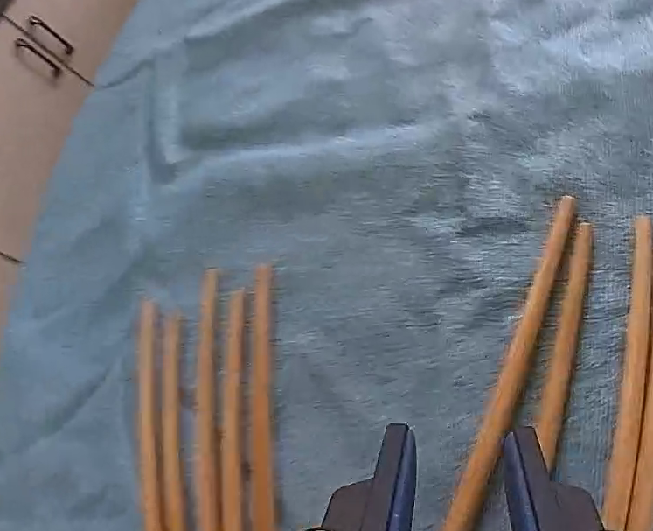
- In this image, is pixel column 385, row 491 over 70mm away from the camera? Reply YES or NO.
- YES
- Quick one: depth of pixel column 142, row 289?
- Depth: 241mm.
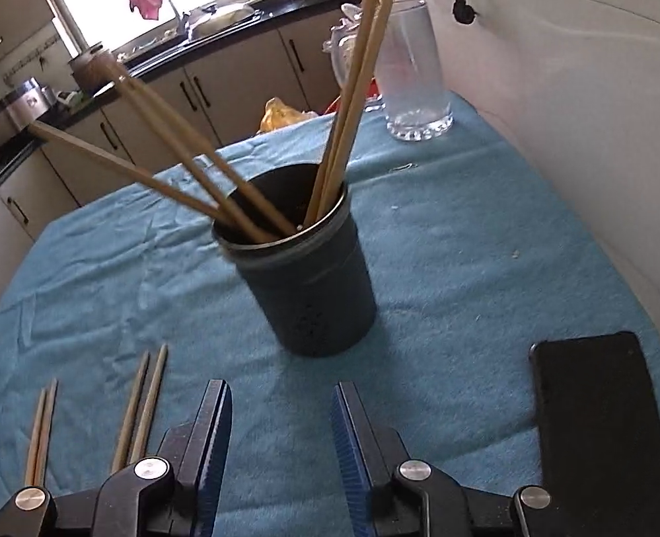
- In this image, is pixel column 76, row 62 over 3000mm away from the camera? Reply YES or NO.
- NO
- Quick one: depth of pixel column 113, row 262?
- Depth: 423mm.
